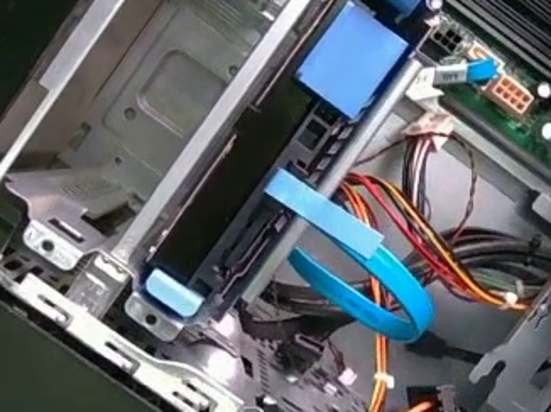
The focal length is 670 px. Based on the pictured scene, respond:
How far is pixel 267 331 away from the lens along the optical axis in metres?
0.29

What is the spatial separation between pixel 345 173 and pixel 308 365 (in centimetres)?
12.7

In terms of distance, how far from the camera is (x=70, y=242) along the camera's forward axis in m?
0.19

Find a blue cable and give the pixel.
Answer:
[357, 255]

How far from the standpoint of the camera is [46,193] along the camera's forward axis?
0.20 metres

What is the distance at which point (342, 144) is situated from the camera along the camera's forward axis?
20.0cm

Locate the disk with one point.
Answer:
(279, 152)

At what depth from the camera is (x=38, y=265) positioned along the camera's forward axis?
182 millimetres

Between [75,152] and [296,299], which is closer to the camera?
[296,299]

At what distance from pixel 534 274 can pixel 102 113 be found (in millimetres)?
229

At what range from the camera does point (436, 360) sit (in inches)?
13.96

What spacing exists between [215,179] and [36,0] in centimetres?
6.7

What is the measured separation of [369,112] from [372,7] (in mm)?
30

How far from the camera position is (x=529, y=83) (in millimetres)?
331

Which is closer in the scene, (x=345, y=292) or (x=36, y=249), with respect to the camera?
(x=36, y=249)

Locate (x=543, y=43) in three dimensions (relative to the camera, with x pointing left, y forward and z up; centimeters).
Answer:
(-12.7, 32.4, 7.8)

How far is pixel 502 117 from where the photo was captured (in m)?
0.33

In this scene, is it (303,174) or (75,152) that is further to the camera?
(75,152)

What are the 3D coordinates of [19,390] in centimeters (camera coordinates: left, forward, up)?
(6.8, 17.3, -4.9)
